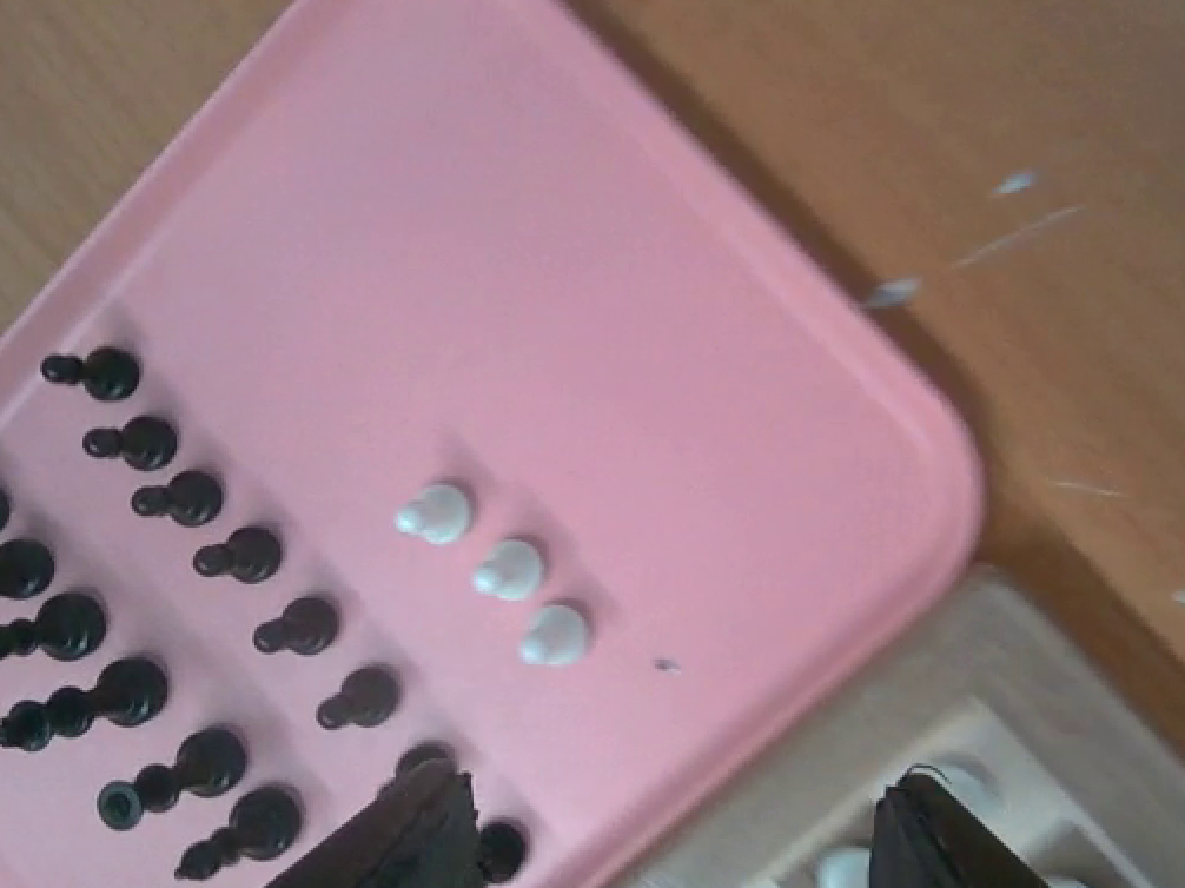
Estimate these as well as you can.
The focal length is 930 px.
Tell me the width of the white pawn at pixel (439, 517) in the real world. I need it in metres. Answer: 0.018 metres
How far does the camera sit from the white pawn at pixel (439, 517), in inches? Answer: 9.3 inches
